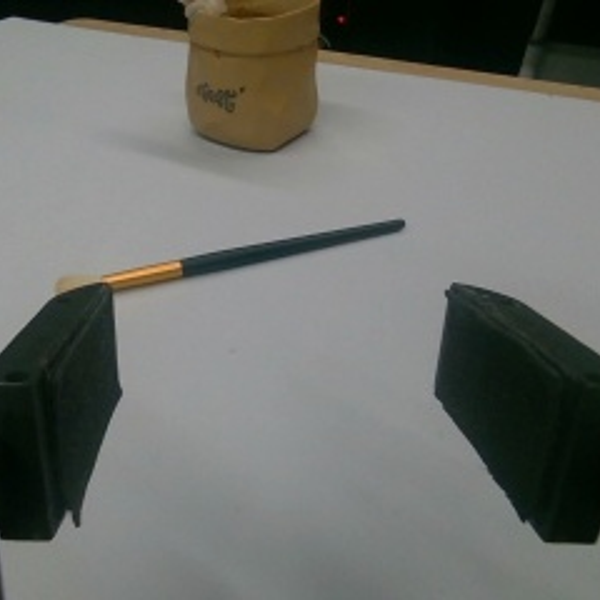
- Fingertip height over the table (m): 0.070
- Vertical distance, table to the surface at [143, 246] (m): 0.000
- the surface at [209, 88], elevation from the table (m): 0.037
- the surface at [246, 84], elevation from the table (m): 0.043
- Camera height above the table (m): 0.150
